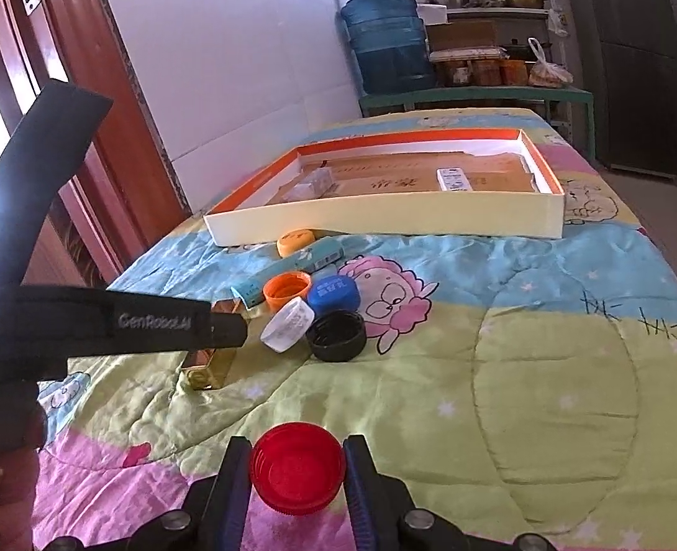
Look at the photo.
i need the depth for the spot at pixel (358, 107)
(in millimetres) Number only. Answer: 1233
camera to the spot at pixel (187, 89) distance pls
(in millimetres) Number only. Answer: 485
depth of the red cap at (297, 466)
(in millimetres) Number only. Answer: 109
